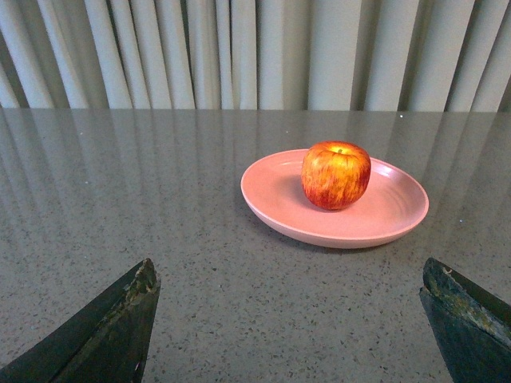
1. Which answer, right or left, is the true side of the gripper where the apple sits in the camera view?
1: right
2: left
1: right
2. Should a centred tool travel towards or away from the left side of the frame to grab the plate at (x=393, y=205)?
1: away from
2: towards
1: away from
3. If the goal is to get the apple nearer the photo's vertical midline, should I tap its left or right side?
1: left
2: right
2: right
